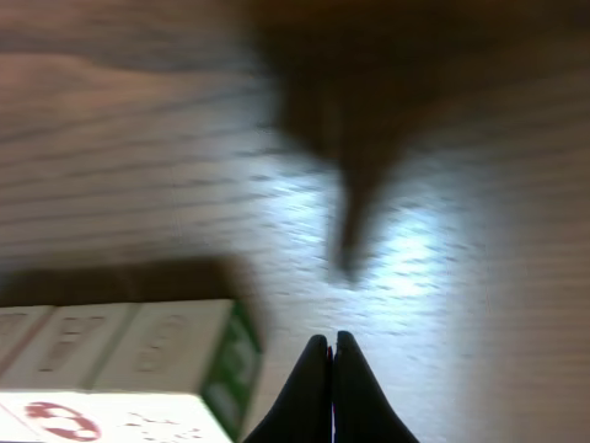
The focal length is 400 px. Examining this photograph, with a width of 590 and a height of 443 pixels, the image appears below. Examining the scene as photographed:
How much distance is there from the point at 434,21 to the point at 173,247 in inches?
3.16

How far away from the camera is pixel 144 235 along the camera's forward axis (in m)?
0.107

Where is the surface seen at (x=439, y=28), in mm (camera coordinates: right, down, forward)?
(24, -32, 65)

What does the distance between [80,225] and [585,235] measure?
0.123m

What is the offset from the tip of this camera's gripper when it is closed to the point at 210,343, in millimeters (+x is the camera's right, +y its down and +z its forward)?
(-28, -4, 7)

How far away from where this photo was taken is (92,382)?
10.2 cm

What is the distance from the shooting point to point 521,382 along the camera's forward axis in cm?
11.6

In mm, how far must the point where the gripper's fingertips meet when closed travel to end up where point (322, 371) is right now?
21

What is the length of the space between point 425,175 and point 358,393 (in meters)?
0.044

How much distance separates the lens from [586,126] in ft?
0.226

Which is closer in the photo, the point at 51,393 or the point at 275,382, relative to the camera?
the point at 51,393

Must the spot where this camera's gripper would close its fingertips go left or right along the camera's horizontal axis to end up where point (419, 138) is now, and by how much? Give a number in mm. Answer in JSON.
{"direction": "right", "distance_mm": 18}

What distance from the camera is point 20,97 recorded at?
0.088 m

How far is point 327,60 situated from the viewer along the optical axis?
0.235 ft

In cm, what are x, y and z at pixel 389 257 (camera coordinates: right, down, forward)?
(2.3, 0.9, 9.6)

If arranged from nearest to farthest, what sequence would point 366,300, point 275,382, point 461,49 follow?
point 461,49, point 366,300, point 275,382

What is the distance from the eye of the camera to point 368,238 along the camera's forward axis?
0.094m

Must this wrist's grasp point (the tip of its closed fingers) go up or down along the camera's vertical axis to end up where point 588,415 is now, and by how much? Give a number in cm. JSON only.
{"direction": "down", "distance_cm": 2.8}

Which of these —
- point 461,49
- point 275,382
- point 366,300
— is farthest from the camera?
point 275,382

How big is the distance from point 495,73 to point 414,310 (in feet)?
0.207

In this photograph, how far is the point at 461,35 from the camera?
2.54 inches

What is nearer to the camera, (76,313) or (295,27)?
(295,27)

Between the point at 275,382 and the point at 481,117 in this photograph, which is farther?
the point at 275,382

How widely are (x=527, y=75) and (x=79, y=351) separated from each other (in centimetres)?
12.5

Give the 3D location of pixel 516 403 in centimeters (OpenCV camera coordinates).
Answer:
(7.1, 5.8, 12.2)

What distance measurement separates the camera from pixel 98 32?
0.251 feet

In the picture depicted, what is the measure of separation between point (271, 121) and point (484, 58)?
0.134 ft
